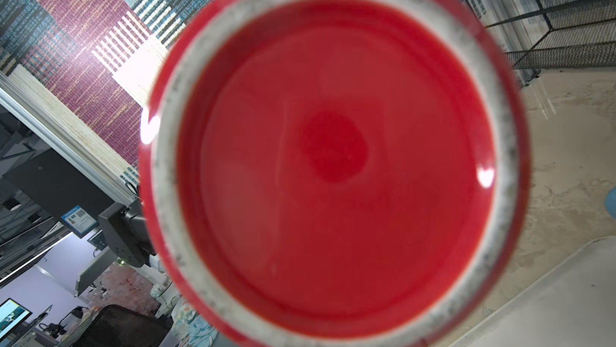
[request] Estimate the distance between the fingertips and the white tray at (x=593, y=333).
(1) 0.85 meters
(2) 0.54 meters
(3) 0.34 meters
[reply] 3
